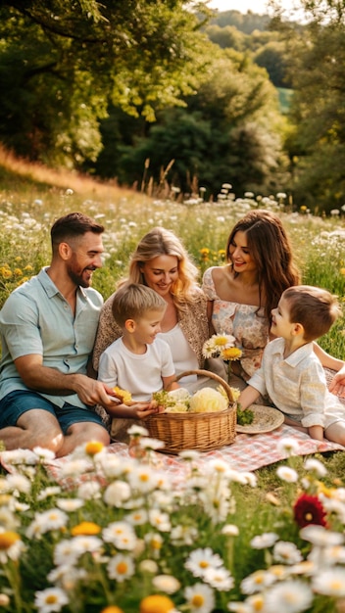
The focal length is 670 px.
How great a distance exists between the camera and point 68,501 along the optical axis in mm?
2064

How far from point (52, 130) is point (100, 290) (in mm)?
19625

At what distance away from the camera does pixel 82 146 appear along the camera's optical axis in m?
26.1

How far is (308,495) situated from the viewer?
7.71 feet

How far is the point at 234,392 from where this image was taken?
170 inches

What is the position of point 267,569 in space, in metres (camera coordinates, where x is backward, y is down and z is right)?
(-2.19, 0.86, 0.31)

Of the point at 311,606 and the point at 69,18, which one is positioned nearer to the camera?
the point at 311,606

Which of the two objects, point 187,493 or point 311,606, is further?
point 187,493

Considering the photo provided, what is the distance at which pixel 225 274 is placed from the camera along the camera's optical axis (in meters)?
5.10

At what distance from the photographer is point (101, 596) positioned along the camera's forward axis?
198 cm

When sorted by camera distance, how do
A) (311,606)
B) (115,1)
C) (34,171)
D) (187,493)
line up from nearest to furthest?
(311,606), (187,493), (115,1), (34,171)

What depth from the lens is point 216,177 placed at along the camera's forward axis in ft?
97.5

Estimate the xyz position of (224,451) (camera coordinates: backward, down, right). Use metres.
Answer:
(-4.11, 0.89, 0.32)

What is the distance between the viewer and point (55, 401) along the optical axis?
427 centimetres

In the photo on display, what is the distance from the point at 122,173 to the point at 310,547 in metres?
31.4

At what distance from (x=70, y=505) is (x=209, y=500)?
467 mm

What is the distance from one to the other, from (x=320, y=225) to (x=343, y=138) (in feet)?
66.5

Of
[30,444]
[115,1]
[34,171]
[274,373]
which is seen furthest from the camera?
[34,171]

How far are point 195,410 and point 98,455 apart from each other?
1870mm

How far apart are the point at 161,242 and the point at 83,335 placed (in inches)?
32.0

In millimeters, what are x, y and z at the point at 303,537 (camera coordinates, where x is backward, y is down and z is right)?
(-2148, 738, 418)

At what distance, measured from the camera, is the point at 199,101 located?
3253 centimetres

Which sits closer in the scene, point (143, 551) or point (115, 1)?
point (143, 551)
